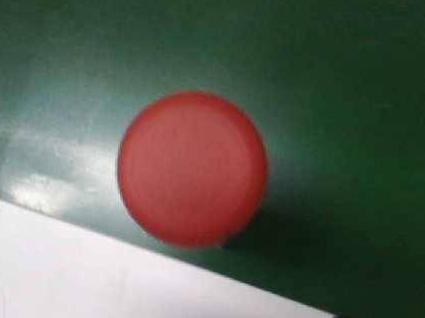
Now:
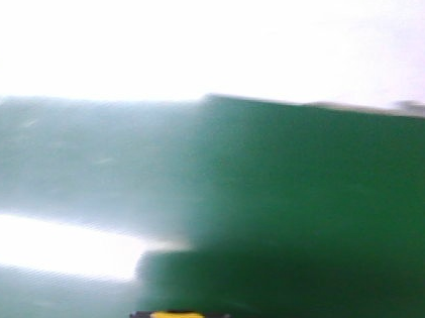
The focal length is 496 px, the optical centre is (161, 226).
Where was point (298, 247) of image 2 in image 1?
out of view
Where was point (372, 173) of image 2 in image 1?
out of view
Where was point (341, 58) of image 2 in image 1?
out of view
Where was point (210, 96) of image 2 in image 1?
out of view
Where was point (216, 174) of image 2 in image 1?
out of view
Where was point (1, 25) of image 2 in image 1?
out of view
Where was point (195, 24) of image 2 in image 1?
out of view
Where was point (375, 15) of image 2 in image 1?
out of view
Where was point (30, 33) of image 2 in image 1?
out of view
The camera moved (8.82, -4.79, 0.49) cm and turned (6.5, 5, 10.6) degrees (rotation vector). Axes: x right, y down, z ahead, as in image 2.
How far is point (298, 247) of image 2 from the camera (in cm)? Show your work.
Match in image 1: out of view, so can't triangulate
Depth by eye ≈ 19.2 cm
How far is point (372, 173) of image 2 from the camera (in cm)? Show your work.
Match in image 1: out of view, so can't triangulate
Depth by eye ≈ 19.3 cm
